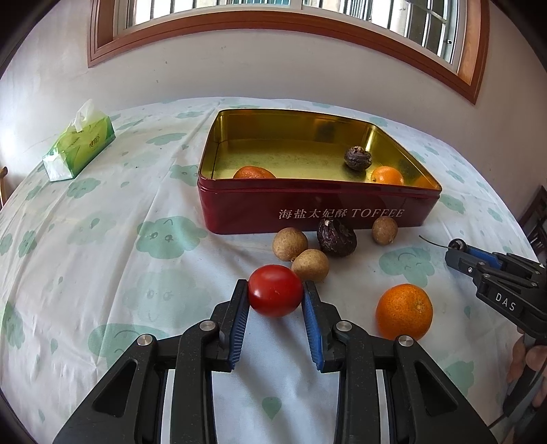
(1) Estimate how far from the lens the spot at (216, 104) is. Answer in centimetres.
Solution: 41.3 centimetres
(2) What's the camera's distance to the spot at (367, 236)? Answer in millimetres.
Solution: 179 millimetres
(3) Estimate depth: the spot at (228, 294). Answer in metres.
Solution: 0.132 metres
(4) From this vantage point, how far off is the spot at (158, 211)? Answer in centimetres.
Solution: 17.5 centimetres
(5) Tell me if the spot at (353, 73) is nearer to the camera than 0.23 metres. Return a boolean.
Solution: false
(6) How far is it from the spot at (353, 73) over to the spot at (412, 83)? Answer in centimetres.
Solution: 23.0 centimetres
